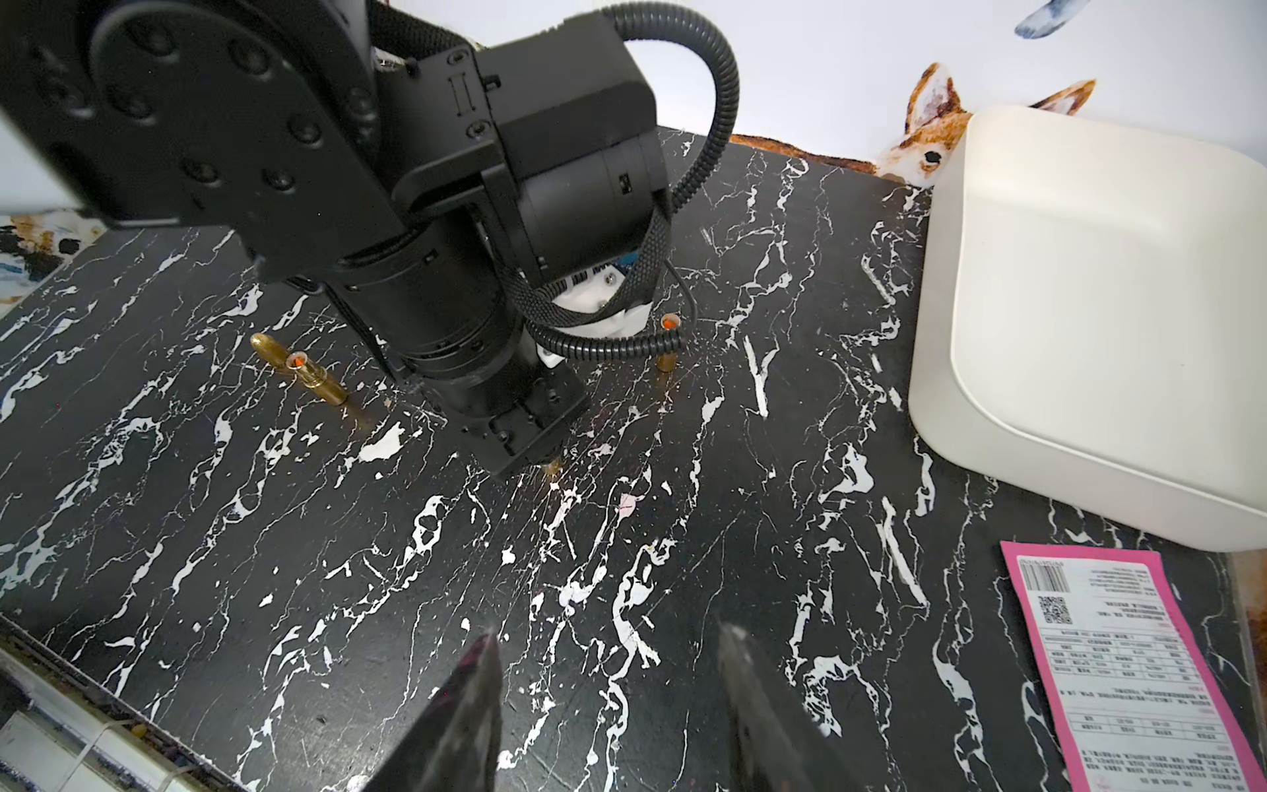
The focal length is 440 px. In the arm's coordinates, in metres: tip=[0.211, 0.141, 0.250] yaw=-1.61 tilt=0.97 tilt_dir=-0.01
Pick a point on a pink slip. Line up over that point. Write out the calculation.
Pink slip: at (1123, 659)
Spot straight below the gripper: (631, 663)
Error right in the picture: about 0.333 m
Error up in the picture: about 0.006 m
Picture right, in the arm's axes = (cos(yaw), sin(yaw)) = (cos(-1.61), sin(-1.61)) = (-0.039, -0.999)
Picture up, in the arm's axes = (-sin(yaw), cos(yaw)) = (0.999, -0.039)
Move = error right * picture right + error up * picture up = 0.333 * (-0.039, -0.999) + 0.006 * (0.999, -0.039) = (-0.007, -0.333) m
New position = tip + move = (0.211, 0.141) + (-0.007, -0.333) = (0.204, -0.192) m
Distance to move = sqrt((-0.007)^2 + (-0.333)^2) = 0.333 m
Lined up already (within 0.02 m)? 0.333 >= 0.02, so no
